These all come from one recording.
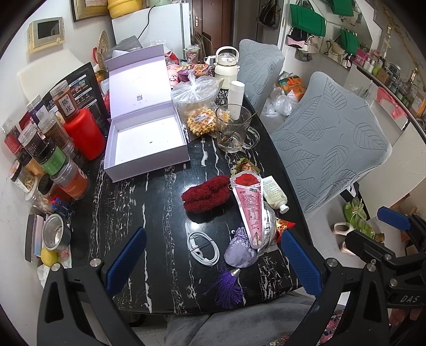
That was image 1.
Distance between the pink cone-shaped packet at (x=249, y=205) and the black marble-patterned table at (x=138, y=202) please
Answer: 9.8 inches
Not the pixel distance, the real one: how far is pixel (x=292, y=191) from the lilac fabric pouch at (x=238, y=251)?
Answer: 8.5 inches
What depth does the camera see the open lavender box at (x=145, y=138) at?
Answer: 18.3 inches
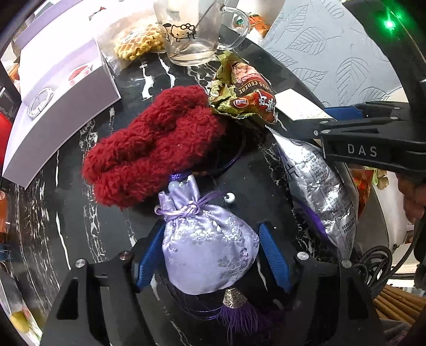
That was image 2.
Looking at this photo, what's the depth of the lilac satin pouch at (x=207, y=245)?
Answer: 3.3 inches
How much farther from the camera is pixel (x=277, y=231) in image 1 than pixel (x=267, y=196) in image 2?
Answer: 6.2 inches
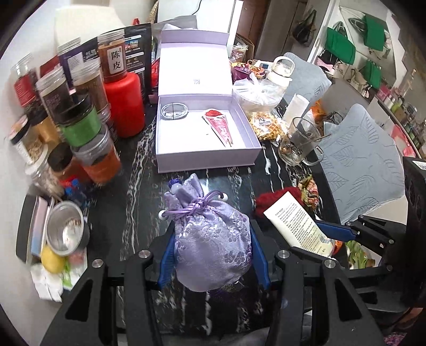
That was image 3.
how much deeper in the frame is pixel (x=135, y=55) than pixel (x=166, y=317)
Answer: 4.3 inches
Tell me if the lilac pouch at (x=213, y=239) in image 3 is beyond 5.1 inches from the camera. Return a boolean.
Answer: false
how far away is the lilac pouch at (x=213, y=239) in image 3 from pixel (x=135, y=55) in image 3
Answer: 18.3 inches
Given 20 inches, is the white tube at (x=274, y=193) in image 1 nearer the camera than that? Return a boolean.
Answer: true
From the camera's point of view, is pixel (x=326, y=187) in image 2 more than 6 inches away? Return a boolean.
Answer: false
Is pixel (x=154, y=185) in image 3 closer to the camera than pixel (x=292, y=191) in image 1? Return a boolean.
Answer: true
